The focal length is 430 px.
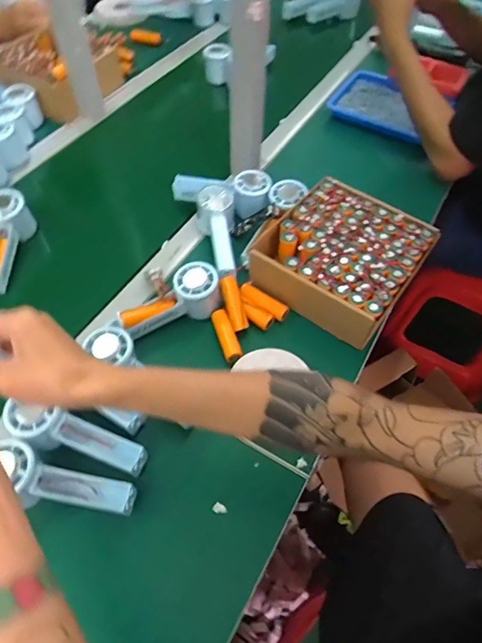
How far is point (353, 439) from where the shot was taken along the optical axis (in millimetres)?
352

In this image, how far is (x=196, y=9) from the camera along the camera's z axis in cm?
103.6

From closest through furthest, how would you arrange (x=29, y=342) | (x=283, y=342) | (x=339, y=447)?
1. (x=29, y=342)
2. (x=339, y=447)
3. (x=283, y=342)

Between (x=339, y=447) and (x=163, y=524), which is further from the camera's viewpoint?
(x=163, y=524)

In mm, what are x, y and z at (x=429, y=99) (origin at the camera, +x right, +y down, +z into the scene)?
(308, -363, 697)

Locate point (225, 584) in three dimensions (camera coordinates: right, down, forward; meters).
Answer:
(-0.017, 0.295, 0.478)

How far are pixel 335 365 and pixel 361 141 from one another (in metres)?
0.462

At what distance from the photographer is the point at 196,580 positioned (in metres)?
0.475

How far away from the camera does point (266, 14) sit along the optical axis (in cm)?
53.7

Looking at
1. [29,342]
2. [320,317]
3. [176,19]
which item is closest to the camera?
[29,342]

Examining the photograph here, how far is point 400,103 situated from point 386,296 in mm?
523

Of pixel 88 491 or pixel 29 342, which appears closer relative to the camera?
pixel 29 342

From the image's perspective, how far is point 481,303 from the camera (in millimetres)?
1017

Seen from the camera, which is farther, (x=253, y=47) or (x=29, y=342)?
(x=253, y=47)

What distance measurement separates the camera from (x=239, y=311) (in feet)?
1.834

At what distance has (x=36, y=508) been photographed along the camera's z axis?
444mm

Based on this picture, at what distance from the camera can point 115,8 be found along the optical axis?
1.059 metres

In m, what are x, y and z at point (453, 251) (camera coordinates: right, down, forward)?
(0.485, -0.161, 0.976)

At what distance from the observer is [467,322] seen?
1085mm

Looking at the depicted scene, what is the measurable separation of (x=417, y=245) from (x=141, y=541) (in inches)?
19.41

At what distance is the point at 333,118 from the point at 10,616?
892 mm

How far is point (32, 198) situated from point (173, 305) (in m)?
0.445

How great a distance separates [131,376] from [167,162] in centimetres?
95.5
